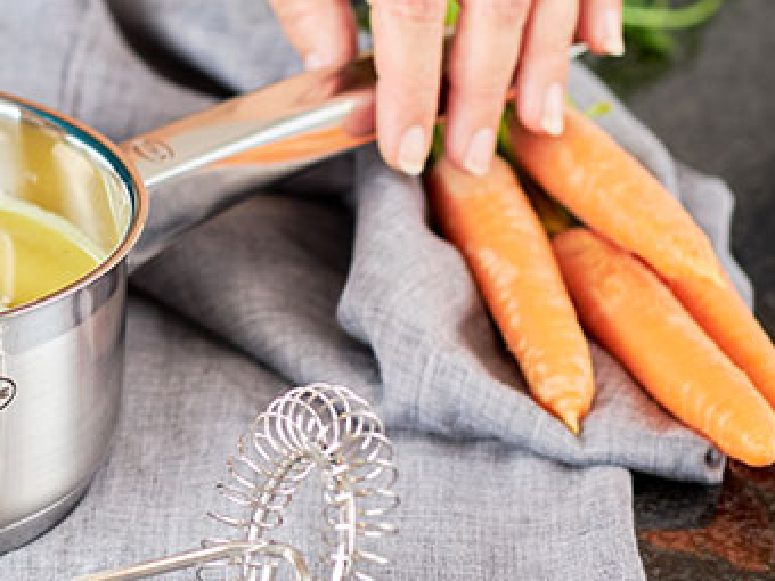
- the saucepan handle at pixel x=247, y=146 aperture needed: 25 millimetres.
